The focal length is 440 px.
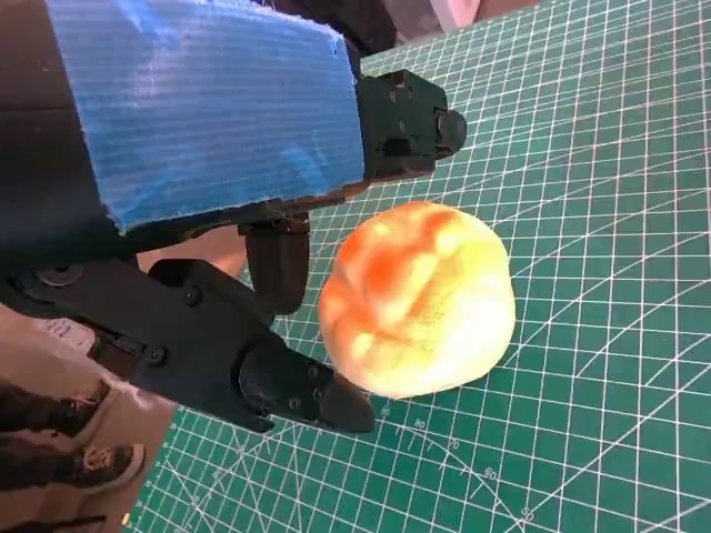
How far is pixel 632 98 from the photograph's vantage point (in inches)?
7.71

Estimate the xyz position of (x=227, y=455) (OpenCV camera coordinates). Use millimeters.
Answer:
(-60, 89, 207)

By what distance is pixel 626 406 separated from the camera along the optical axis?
13.8cm

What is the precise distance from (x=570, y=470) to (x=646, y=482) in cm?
2.0

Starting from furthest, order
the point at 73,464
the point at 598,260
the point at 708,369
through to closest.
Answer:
the point at 73,464, the point at 598,260, the point at 708,369

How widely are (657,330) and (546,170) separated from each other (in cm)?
8.7

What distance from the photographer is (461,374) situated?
6.12 inches

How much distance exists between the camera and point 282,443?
0.642ft

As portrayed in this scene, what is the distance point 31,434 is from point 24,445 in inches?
5.36

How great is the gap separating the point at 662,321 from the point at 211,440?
0.201 metres

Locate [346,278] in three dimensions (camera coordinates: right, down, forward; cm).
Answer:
(-0.3, 0.3, 16.4)

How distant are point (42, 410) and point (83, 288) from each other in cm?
203.4

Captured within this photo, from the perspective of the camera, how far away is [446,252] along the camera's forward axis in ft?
0.499

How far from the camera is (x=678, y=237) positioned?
156 mm

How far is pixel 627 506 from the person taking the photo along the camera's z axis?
0.126 m

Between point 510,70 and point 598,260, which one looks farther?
point 510,70

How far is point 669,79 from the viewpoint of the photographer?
19.2 cm

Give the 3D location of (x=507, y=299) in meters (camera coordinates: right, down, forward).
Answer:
(0.055, 0.011, 0.156)

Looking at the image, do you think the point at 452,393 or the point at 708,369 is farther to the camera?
the point at 452,393

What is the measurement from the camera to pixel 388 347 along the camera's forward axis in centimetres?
15.3

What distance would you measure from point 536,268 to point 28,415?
1989mm

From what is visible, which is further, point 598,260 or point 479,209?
point 479,209

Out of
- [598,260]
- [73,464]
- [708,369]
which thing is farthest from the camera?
[73,464]
